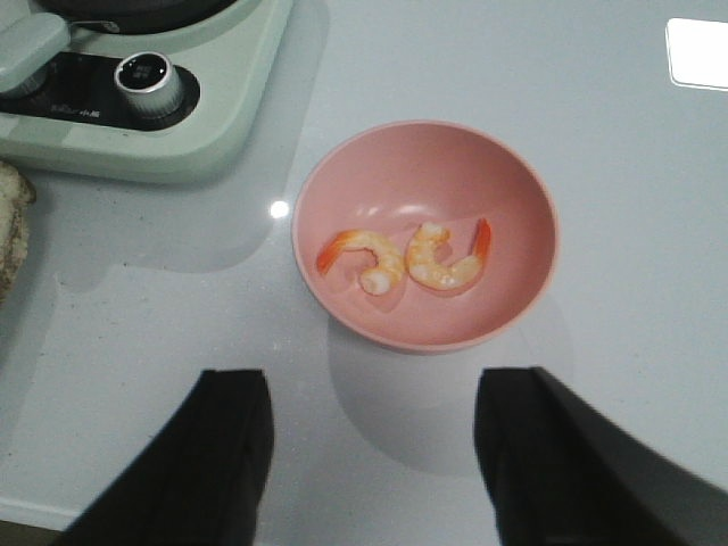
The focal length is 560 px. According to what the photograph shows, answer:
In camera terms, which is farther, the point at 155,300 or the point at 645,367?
the point at 155,300

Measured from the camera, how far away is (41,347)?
1.045 ft

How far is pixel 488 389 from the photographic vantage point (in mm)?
103

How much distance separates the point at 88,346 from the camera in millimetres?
319

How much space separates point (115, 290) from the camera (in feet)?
1.100

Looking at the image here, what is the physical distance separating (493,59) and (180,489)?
40.7cm

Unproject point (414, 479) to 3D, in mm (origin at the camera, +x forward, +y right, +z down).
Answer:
(281, 23, 109)

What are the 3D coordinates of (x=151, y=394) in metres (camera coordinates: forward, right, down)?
(0.304, -0.118, 0.072)

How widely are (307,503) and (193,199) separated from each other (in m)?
0.202

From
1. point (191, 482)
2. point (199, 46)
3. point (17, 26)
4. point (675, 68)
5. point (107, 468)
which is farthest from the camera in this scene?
point (675, 68)

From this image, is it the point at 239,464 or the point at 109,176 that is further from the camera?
the point at 109,176

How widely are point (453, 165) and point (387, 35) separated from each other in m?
0.165

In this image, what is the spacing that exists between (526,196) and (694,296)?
118 millimetres

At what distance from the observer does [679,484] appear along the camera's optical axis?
0.073m

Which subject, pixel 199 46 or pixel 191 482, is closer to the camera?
pixel 191 482

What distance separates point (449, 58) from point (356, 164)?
0.519 feet

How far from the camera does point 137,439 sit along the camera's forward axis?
29.3cm

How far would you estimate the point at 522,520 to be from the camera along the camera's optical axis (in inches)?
3.25

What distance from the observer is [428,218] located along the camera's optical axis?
0.340 meters

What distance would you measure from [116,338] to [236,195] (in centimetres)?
11.4

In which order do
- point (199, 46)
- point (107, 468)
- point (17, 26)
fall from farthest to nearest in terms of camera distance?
point (199, 46), point (17, 26), point (107, 468)

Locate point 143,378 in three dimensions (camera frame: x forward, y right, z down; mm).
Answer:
(309, -124, 64)

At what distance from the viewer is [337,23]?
443 mm
